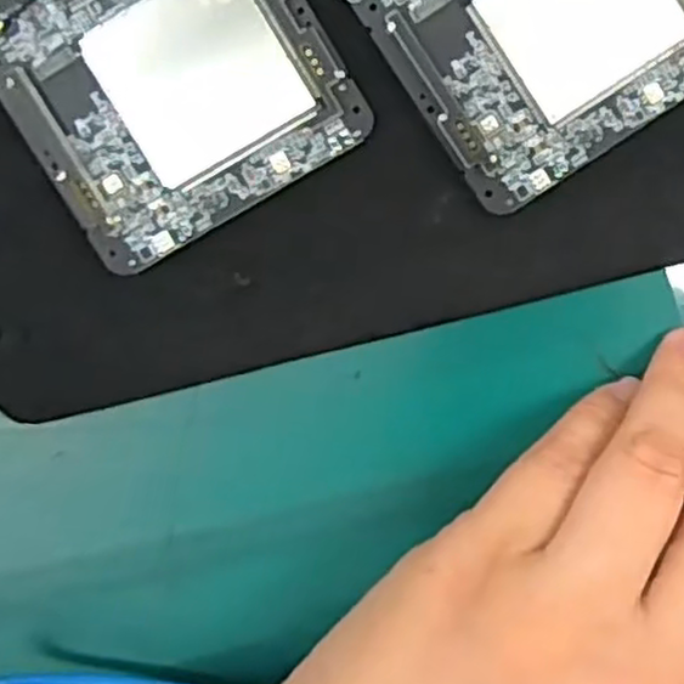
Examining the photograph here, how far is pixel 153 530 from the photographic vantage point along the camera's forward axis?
0.786 ft

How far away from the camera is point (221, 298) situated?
216 mm

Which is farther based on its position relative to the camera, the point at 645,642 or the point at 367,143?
the point at 367,143

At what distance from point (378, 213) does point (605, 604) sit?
0.10 metres

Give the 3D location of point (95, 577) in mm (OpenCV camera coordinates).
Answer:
(-62, 59, 246)

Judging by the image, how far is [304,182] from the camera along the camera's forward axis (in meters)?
0.21

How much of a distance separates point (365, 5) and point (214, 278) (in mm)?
75

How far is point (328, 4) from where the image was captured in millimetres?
193

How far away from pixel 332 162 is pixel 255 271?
0.03 m

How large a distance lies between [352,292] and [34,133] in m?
0.08

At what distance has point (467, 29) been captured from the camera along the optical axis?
19.1cm

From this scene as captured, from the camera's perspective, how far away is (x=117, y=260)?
21.3 centimetres

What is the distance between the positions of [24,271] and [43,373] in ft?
0.09

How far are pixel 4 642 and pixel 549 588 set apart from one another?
0.16 m

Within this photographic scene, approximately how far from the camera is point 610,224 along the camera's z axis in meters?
0.20

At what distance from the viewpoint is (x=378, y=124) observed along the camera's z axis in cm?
20.1

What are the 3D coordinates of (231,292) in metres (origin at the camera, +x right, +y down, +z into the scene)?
(-0.026, -0.013, 0.216)

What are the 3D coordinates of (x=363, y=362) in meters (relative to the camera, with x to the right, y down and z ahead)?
(0.007, 0.004, 0.223)

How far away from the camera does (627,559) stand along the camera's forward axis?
0.17 meters
